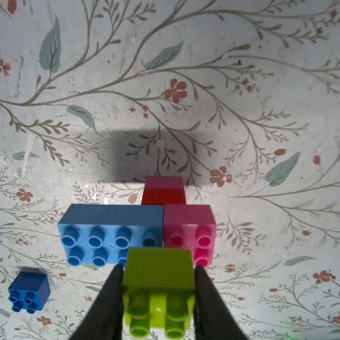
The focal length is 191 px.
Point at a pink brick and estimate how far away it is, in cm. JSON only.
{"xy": [189, 232], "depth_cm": 11.3}
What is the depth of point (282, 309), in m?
0.23
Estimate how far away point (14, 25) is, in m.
0.13
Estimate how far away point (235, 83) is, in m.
0.14
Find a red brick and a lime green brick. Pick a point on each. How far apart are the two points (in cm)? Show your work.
Red brick: at (164, 191), depth ~ 14.3 cm
Lime green brick: at (159, 282), depth ~ 8.1 cm
Gap in the image plane ~ 2.9 cm
Depth gap = 14.3 - 8.1 = 6.2 cm
Distance = sqrt(gap in the image plane**2 + depth gap**2) = sqrt(2.9**2 + 6.2**2) = 6.8 cm
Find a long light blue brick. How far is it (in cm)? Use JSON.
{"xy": [112, 232], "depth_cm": 11.5}
